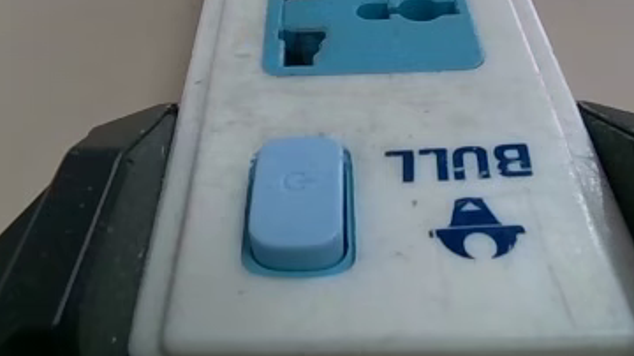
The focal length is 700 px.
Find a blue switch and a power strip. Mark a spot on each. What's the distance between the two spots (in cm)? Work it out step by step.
Blue switch: pixel (298, 217), depth ≈ 7.5 cm
Power strip: pixel (397, 286), depth ≈ 7.2 cm
Gap across the image ≈ 1.2 cm
Depth gap = 7.5 − 7.2 = 0.3 cm
Total distance = √(gap across the image² + depth gap²) = √(1.2² + 0.3²) = 1.2 cm
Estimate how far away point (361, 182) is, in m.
0.08
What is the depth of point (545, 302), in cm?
7.0
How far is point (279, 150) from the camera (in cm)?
8.4
